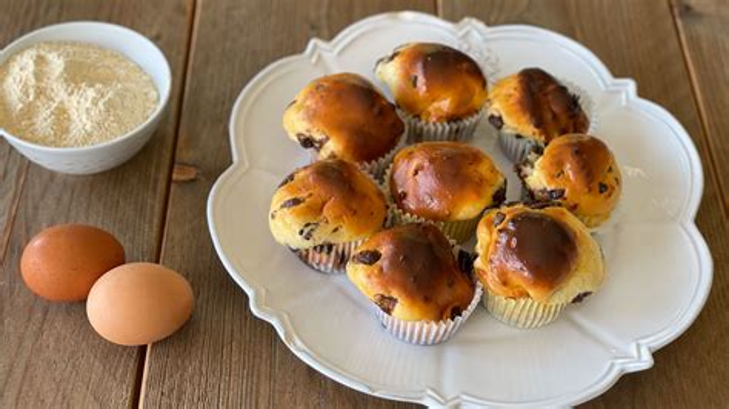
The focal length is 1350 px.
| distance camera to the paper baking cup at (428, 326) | 70.3 centimetres |
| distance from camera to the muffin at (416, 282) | 69.4 centimetres |
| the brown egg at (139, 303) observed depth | 69.6 centimetres |
